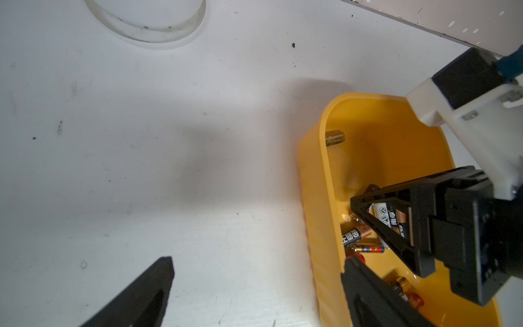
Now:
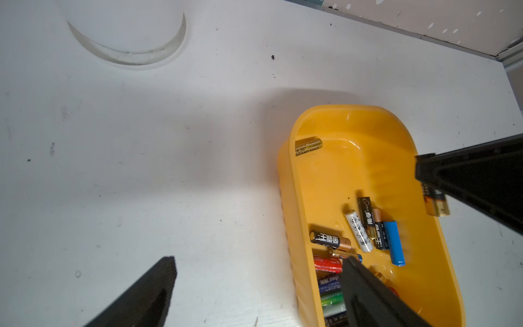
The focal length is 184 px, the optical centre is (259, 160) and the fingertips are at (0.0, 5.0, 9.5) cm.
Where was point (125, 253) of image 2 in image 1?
[135, 245]
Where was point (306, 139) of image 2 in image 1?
[330, 132]
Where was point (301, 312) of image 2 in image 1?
[322, 315]
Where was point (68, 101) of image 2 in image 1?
[77, 77]
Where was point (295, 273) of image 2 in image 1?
[316, 273]
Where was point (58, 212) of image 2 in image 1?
[63, 197]
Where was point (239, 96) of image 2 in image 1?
[258, 83]
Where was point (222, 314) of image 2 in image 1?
[238, 316]
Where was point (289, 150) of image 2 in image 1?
[319, 138]
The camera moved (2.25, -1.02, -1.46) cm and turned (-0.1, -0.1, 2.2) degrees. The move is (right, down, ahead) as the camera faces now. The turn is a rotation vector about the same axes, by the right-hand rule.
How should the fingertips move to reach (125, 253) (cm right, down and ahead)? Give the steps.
Same point in image 1: (135, 245)
Lens distortion: small
Without the rotation = (135, 245) rotated by (0.1, 0.1, -2.2) degrees = (139, 249)
Parallax in x = 139 - 125 = 14 px
Pixels from centre = 139 - 259 = -120 px
Depth = (focal length * move right - pixels from centre * move ahead) / parallax = (184 * 2.25 - (-120) * (-1.46)) / 14 = (414 - 175.2) / 14 = 238.8 / 14 = 17.1 cm
Right of the camera: about -12.5 cm
Down from the camera: about 8.1 cm
From the fingertips = (right, down, depth) - fingertips = (-12.5, 8.1, 17.1) - (0.0, 5.0, 9.5) = (-12.5, 3.1, 7.6) cm
Would the fingertips close on that exact spot? no
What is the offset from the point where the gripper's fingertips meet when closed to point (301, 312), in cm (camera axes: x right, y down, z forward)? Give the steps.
Same point in image 1: (322, 315)
Lens distortion: small
Without the rotation = (322, 315) rotated by (0.1, 0.1, -2.2) degrees = (328, 312)
Parallax in x = 328 - 301 = 27 px
Pixels from centre = 328 - 259 = 69 px
Depth = (focal length * move right - pixels from centre * move ahead) / parallax = (184 * 2.25 - 69 * (-1.46)) / 27 = (414 - (-100.74)) / 27 = 514.74 / 27 = 19.1 cm
Right of the camera: about 4.4 cm
Down from the camera: about 14.8 cm
From the fingertips = (right, down, depth) - fingertips = (4.4, 14.8, 19.1) - (0.0, 5.0, 9.5) = (4.4, 9.8, 9.6) cm
Would the fingertips close on that exact spot? no
